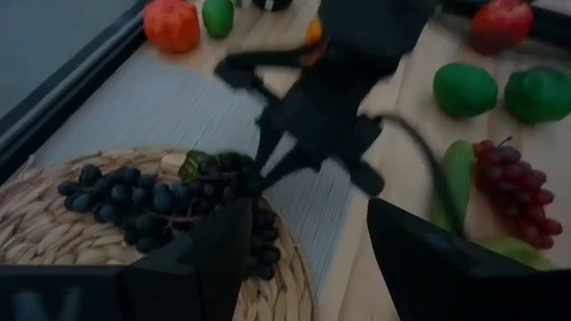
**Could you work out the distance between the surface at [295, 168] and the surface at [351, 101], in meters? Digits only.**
0.079

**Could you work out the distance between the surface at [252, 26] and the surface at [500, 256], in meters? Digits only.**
0.491

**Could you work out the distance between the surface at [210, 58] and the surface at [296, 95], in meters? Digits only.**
0.265

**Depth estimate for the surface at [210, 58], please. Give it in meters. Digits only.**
0.432

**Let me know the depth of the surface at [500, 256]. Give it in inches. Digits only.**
2.5

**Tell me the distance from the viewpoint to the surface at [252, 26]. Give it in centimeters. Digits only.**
47.6

